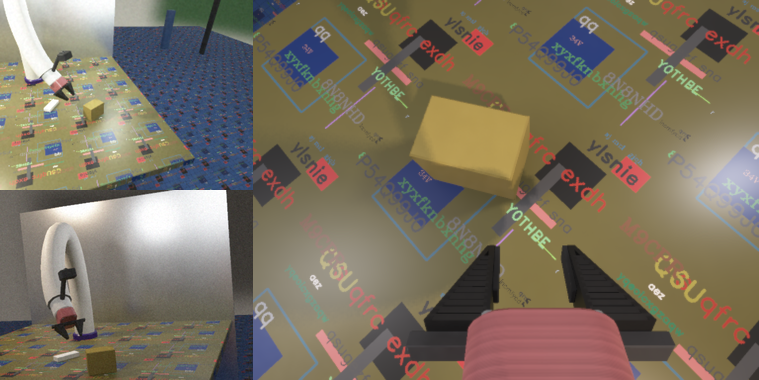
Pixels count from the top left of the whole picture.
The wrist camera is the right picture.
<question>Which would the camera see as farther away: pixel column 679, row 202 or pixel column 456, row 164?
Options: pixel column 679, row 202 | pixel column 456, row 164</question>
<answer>pixel column 679, row 202</answer>
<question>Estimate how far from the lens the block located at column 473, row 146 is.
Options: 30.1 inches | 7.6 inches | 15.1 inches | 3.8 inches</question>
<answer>7.6 inches</answer>
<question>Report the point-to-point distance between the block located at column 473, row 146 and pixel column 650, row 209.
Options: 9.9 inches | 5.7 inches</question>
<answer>5.7 inches</answer>
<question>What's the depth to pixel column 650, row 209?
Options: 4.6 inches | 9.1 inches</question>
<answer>9.1 inches</answer>
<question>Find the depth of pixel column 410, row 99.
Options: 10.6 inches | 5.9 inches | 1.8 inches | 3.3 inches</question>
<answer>10.6 inches</answer>
